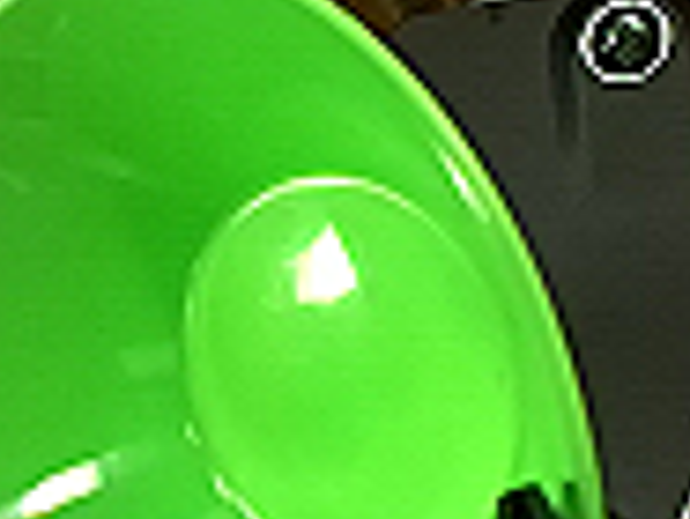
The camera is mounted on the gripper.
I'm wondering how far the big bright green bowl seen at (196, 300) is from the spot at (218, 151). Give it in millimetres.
It comes to 43 mm.
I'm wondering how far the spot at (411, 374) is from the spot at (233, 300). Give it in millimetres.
It comes to 54 mm.
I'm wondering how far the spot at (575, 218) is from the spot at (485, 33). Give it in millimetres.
It comes to 157 mm.
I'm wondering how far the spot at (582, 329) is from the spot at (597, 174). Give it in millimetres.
It comes to 104 mm.
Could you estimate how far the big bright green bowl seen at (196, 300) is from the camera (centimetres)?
Roughly 19.1 cm.
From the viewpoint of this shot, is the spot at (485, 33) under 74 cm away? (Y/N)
Y
